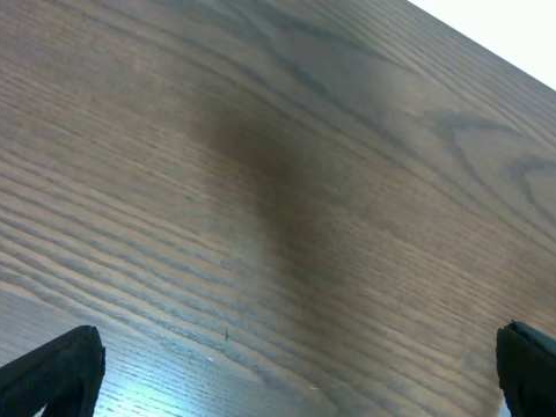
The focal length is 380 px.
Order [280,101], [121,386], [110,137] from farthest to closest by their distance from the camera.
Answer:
[280,101] > [110,137] > [121,386]

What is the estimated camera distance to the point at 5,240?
0.858 ft

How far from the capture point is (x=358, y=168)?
0.309m

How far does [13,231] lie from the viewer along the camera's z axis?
0.263 metres

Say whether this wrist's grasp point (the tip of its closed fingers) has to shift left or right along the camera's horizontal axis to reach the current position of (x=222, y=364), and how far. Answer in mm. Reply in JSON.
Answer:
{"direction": "left", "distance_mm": 47}

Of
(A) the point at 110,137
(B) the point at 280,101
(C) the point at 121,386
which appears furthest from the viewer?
(B) the point at 280,101

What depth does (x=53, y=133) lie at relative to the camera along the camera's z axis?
0.904ft

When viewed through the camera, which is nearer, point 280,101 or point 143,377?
point 143,377

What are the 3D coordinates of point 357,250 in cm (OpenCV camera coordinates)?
(6.4, 3.4, 29.9)

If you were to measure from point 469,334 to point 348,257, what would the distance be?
127 millimetres

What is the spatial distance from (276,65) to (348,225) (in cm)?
14.3

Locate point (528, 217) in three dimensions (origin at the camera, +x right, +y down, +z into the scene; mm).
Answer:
(236, 8, 331)

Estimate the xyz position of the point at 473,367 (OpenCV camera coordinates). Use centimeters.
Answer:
(16.5, 13.5, 30.1)

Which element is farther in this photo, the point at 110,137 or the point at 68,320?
the point at 110,137

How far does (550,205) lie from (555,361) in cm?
34.9

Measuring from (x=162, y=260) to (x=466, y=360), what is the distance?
258 millimetres

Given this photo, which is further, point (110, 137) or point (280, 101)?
point (280, 101)

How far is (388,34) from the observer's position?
33.2cm

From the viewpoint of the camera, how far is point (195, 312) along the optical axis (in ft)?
0.898

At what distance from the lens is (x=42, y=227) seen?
0.266 meters

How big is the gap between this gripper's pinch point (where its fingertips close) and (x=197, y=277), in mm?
195

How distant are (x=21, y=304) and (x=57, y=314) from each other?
2.2cm

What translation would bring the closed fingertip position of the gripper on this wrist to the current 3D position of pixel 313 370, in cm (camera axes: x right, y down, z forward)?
(1.8, 8.8, 18.6)

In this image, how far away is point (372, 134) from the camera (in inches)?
12.43

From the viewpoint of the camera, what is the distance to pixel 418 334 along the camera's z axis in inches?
11.74

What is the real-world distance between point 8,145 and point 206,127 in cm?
13.0

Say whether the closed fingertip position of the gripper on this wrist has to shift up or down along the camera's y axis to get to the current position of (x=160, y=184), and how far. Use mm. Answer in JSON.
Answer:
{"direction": "up", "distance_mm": 51}
